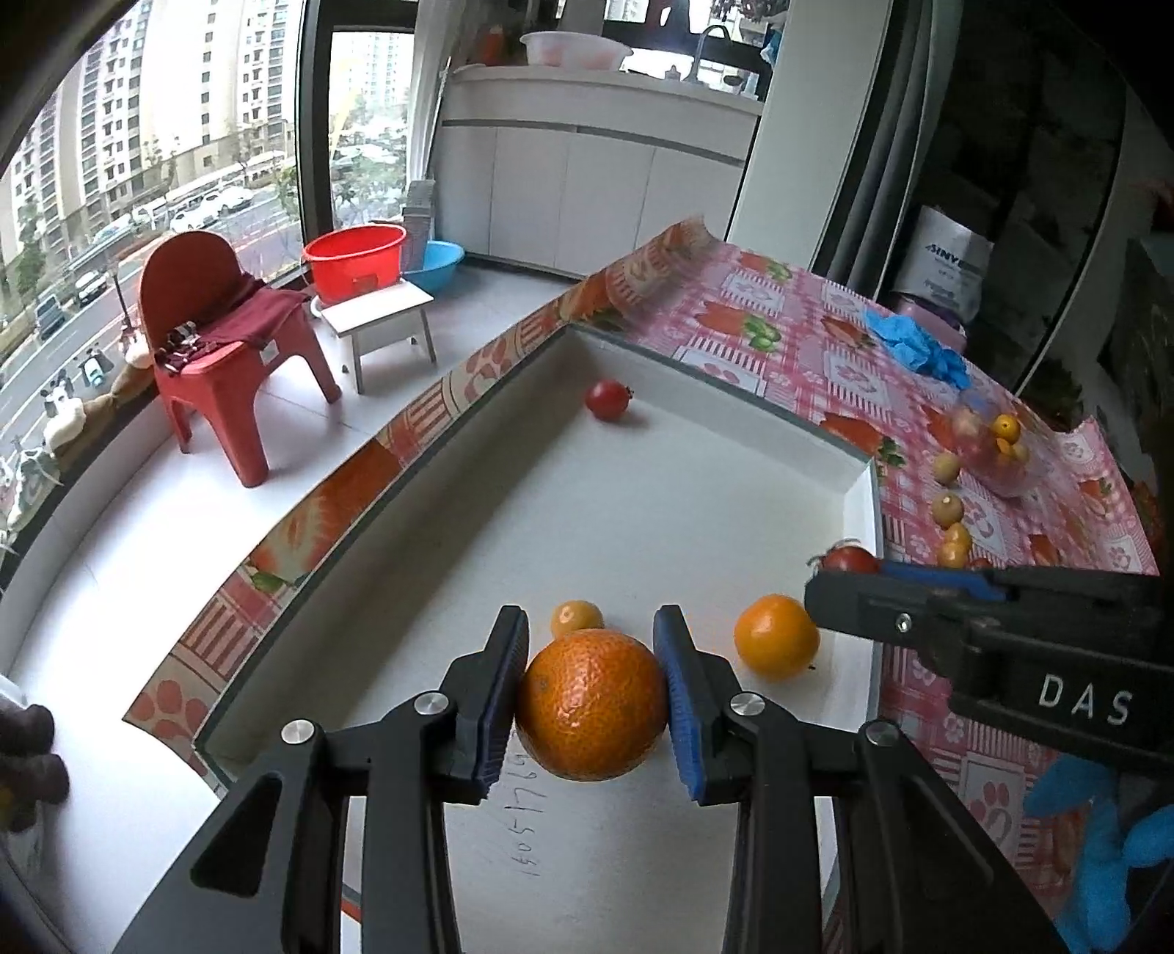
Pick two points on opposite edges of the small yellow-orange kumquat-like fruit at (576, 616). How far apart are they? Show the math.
Real size ≈ 1.9 cm
Edge pixels: (550, 623), (599, 610)
Size in pixels = √((599 − 550)² + (623 − 610)²) = 51 px
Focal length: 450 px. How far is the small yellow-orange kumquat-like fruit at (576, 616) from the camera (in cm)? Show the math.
Distance = focal length × real size ÷ size in pixels = 450 × 1.9 ÷ 51 = 16.8 cm
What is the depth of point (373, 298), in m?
1.081
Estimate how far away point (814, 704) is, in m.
0.168
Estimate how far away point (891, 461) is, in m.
0.300
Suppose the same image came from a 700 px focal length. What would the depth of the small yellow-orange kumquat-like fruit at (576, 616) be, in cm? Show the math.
Distance = focal length × real size ÷ size in pixels = 700 × 1.9 ÷ 51 = 26.1 cm
